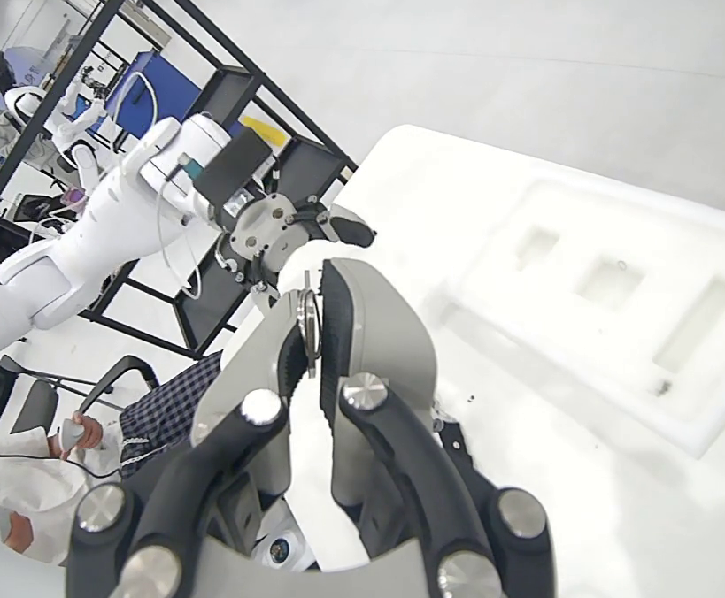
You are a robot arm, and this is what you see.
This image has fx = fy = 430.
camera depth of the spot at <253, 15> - 3.87 m.
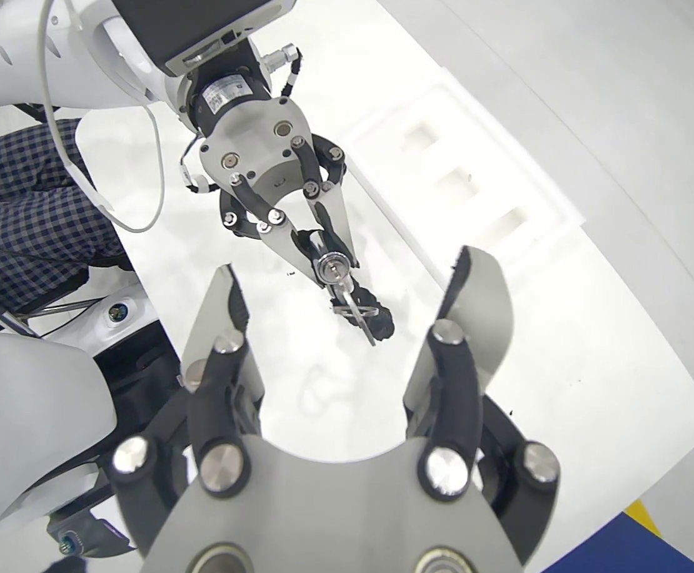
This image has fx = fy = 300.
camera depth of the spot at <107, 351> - 0.72 m.
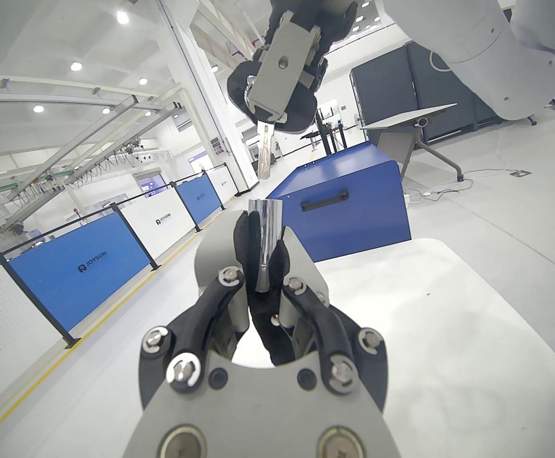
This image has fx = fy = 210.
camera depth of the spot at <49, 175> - 4.33 m.
